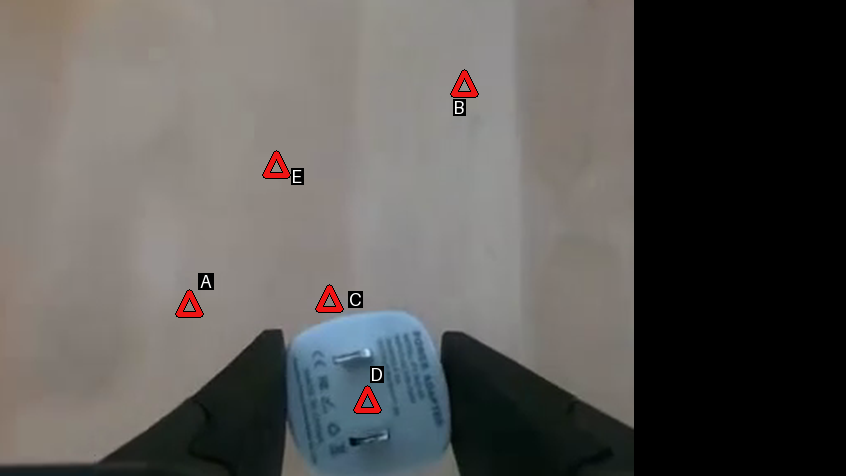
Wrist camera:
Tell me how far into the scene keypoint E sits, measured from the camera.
About 155 mm.
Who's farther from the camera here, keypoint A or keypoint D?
Keypoint A, I'd say.
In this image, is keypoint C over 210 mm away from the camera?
No.
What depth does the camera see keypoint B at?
The depth is 154 mm.
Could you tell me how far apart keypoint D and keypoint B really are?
Roughly 101 mm.
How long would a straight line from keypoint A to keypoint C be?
Straight line: 39 mm.
